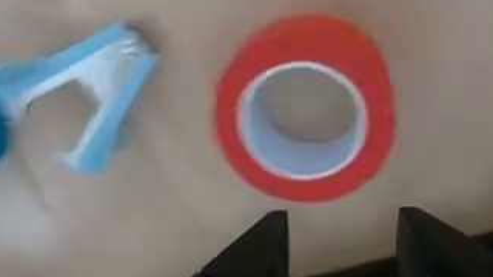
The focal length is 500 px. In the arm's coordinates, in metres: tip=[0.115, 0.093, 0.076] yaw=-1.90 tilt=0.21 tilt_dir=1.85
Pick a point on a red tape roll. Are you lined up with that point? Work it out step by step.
Red tape roll: pixel (307, 171)
Where the gripper would land: (358, 115)
Gap right in the picture ≈ -0.016 m
Gap up in the picture ≈ -0.024 m
Picture right, in the arm's axes = (cos(yaw), sin(yaw)) = (cos(-1.90), sin(-1.90)) = (-0.323, -0.946)
Picture up, in the arm's axes = (-sin(yaw), cos(yaw)) = (0.946, -0.323)
Move = gap right × picture right + gap up × picture up = -0.016 × (-0.323, -0.946) + (-0.024) × (0.946, -0.323) = (-0.018, 0.023) m
New position = tip + move = (0.115, 0.093) + (-0.018, 0.023) = (0.097, 0.116) m
Distance to move = √((-0.018)² + 0.023²) = 0.029 m
Lined up (within 0.02 m)? 0.029 ≥ 0.02, so no
